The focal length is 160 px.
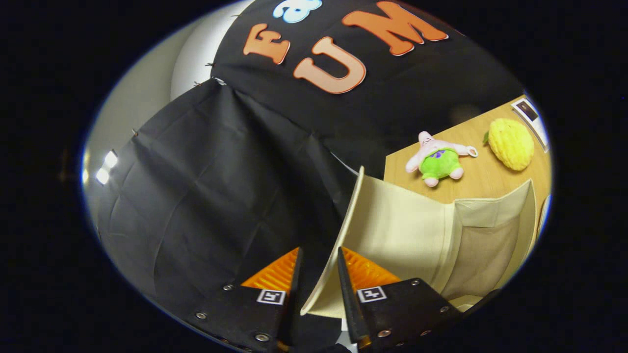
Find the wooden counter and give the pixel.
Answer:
(485, 176)

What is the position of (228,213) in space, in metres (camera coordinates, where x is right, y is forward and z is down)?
(-0.364, 0.572, 0.142)

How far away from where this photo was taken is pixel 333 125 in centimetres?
82.7

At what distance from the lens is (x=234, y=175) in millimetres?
637

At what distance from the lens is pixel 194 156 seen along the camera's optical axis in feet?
1.835

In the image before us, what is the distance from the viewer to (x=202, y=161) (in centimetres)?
57.8

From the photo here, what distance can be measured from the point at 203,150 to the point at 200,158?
4.4 centimetres

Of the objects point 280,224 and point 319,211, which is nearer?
point 280,224

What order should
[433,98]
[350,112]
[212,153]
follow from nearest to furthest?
1. [433,98]
2. [212,153]
3. [350,112]

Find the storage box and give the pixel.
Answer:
(490, 245)

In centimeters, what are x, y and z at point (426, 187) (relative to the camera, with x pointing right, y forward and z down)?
(37.6, 47.2, 1.8)

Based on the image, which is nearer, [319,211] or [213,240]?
[213,240]

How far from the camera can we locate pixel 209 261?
1.485 ft

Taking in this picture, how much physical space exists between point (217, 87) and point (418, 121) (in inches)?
46.64

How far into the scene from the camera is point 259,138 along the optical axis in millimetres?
749

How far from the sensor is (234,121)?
698 millimetres

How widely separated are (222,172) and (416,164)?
0.758m

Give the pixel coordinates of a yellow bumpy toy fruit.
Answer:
[511, 143]

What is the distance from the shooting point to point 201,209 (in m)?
0.516

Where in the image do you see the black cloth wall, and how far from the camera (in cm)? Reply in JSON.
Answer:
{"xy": [221, 186], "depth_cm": 59.3}

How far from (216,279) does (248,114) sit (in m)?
0.934
